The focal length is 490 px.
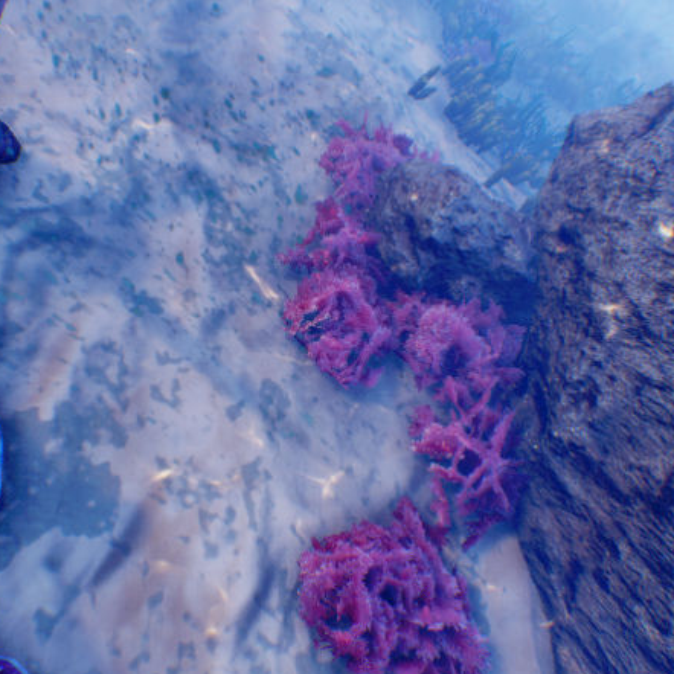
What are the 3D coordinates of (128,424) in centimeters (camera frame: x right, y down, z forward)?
(-180, 75, 406)

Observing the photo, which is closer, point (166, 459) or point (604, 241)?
point (166, 459)

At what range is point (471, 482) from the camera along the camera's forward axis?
220 inches

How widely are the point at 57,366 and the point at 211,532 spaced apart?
6.22ft

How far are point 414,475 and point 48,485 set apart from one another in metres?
3.50

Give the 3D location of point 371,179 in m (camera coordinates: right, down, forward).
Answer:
(0.45, -2.19, 6.78)

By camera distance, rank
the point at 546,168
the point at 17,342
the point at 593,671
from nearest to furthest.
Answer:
the point at 17,342 < the point at 593,671 < the point at 546,168

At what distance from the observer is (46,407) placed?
12.1 ft

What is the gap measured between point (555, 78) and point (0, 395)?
1550 centimetres

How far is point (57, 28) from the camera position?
551 cm

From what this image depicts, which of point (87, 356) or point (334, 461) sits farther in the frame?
point (334, 461)

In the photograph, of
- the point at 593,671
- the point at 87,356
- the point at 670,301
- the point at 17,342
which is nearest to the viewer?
the point at 17,342

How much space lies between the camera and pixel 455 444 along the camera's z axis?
5247 millimetres

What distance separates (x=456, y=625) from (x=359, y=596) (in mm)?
1122

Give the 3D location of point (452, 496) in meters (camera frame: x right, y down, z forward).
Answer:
(1.21, 1.71, 5.41)

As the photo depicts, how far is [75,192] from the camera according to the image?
15.6 ft

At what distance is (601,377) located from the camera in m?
4.78

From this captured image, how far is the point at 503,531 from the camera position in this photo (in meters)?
5.55

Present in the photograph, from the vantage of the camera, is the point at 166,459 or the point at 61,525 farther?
the point at 166,459

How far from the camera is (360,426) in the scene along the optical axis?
5.30 metres

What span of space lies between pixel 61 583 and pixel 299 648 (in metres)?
1.93

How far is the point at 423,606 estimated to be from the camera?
4.29 m

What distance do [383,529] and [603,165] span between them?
170 inches
